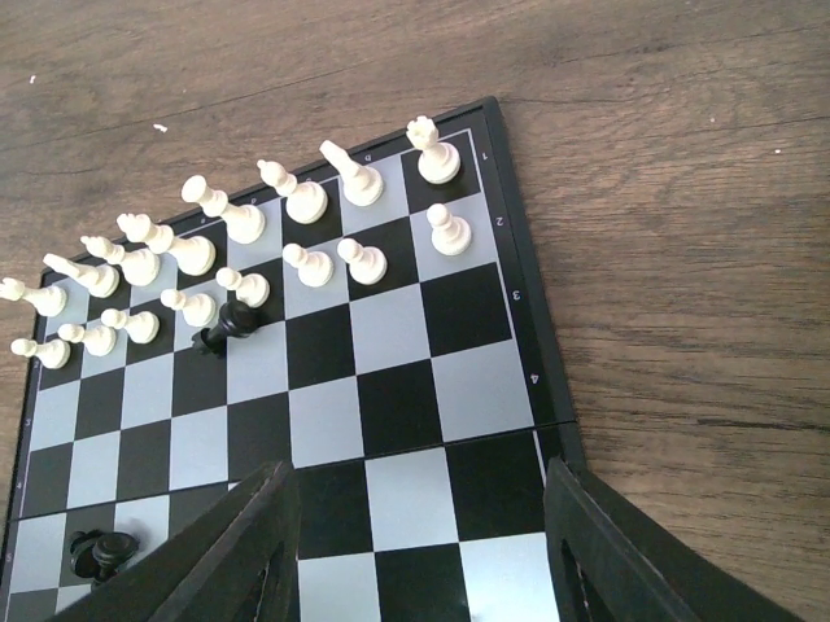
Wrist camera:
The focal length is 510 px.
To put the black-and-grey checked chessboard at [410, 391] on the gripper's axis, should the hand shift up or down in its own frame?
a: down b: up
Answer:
a
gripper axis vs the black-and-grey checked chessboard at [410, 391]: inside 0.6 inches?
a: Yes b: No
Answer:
b
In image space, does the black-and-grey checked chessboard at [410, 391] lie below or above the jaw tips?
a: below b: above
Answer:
b
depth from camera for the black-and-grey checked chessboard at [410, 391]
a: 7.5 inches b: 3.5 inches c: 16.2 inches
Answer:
a
